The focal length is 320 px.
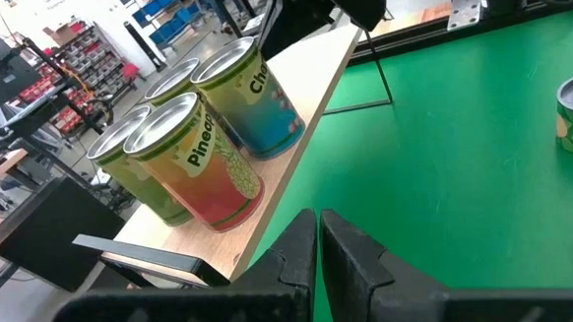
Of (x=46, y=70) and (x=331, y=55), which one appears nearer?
(x=331, y=55)

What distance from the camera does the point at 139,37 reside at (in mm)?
5067

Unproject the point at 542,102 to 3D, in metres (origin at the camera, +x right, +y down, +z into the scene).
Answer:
(0.317, -0.072, 0.389)

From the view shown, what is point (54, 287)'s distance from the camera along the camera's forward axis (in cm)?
224.8

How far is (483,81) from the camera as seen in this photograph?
0.47 meters

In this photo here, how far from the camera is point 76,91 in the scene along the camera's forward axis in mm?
3291

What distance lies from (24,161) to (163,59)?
123.22 inches

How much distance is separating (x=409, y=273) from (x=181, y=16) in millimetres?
6009

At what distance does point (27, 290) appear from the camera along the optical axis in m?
2.47

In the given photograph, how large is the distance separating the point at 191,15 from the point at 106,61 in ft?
5.06

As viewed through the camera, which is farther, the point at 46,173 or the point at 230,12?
the point at 230,12

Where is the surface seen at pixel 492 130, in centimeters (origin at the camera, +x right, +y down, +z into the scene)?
(25.9, -3.8, 39.6)

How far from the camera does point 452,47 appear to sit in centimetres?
56.5

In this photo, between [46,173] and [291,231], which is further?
[46,173]

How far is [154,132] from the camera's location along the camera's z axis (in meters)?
0.24

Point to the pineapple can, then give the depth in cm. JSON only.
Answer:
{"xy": [192, 163], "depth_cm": 23.2}

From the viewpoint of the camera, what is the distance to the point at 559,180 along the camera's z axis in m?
0.31

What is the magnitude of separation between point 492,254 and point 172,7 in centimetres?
590.6
